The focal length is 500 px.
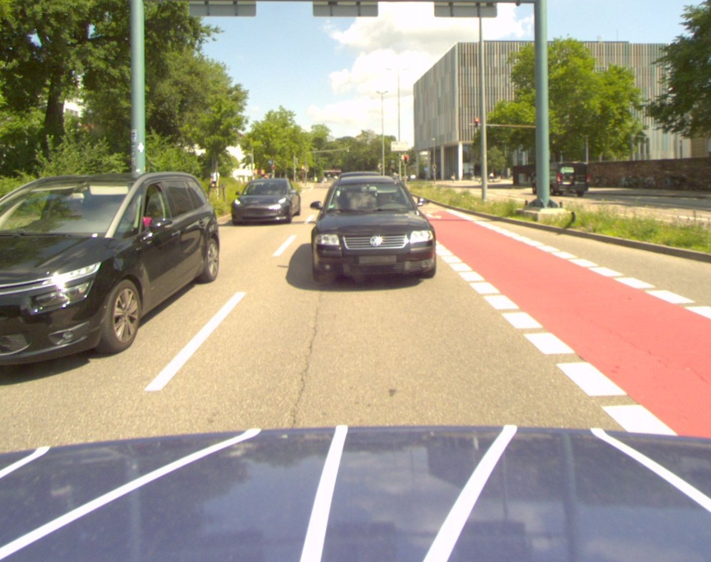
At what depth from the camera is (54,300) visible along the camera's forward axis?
389 centimetres

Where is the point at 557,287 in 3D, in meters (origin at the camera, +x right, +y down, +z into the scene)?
(2.70, 0.04, 6.95)

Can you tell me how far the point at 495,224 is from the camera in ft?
46.5

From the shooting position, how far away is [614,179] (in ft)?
139

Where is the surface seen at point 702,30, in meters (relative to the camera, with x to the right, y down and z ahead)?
(21.07, -15.06, 28.42)

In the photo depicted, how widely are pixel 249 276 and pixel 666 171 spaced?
38.4 m

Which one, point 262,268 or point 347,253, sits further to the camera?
point 262,268

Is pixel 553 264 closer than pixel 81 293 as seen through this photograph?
No

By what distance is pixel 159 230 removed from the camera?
6384mm

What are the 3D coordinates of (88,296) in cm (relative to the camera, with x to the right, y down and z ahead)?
(-215, 10, 404)

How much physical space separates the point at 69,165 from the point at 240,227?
32.1 ft

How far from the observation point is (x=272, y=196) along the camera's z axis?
55.1ft

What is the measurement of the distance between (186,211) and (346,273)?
2331 millimetres

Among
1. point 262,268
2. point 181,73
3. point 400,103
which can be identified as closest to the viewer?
point 262,268

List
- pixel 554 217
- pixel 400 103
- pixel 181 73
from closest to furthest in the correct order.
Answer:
pixel 554 217 < pixel 181 73 < pixel 400 103

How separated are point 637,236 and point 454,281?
427 centimetres

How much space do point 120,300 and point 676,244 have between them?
849 centimetres

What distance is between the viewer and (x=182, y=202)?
6541mm

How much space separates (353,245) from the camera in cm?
632

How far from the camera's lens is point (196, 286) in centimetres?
689

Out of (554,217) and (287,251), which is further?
(554,217)

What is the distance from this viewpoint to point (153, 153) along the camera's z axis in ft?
91.2

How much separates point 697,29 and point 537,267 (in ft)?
100.0
